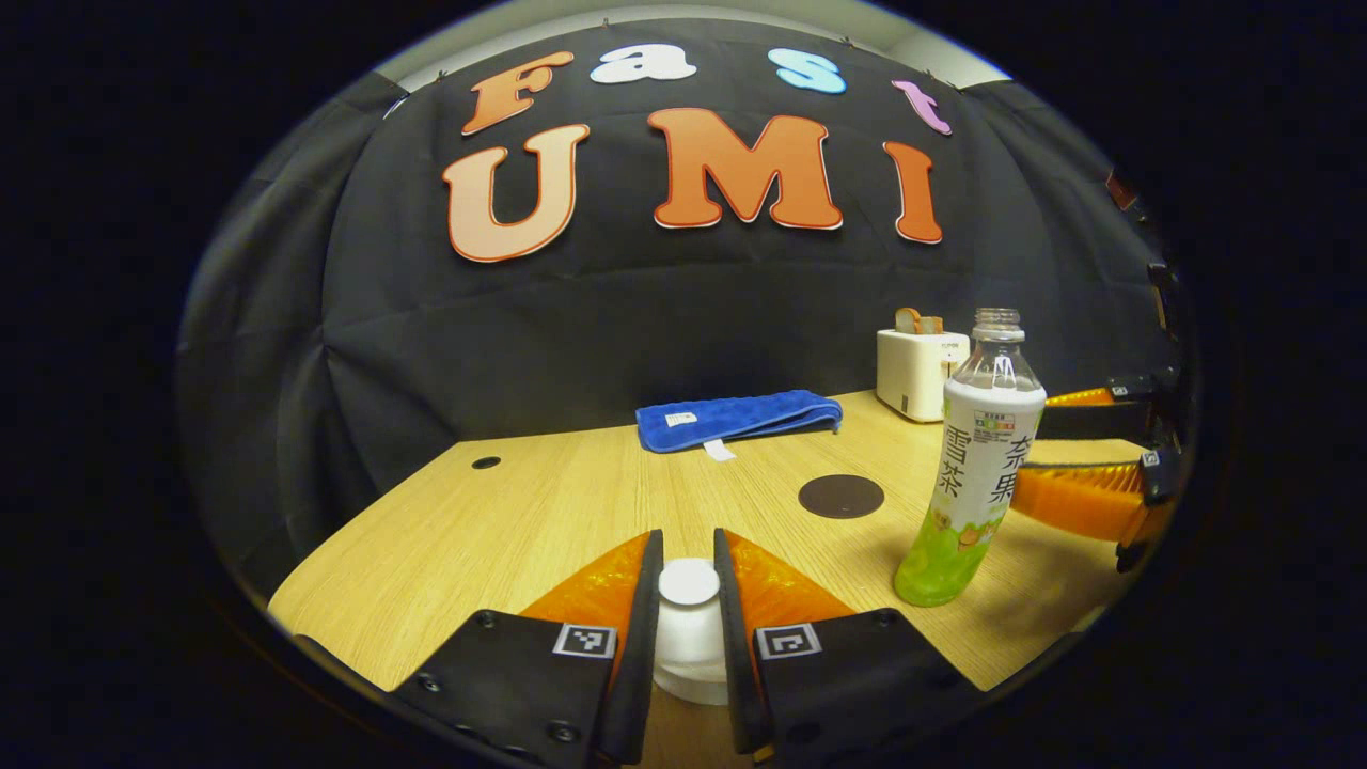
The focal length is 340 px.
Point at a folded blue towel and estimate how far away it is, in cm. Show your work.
Pixel: (737, 419)
Endpoints: (637, 432), (839, 405)
Size in the image = sqrt((839 - 637)^2 + (432 - 405)^2) = 204 px
Actual size ≈ 35.6 cm
Depth = focal length * actual size / size in the image = 340 * 35.6 / 204 = 59.3 cm
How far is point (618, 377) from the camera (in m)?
0.643
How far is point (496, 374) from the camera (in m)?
0.591
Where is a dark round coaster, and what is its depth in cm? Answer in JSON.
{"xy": [842, 497], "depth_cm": 34.3}
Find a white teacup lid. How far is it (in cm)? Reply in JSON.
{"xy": [689, 585], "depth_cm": 10.3}
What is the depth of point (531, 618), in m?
0.067
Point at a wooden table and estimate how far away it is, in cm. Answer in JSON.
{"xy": [513, 534], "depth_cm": 31.5}
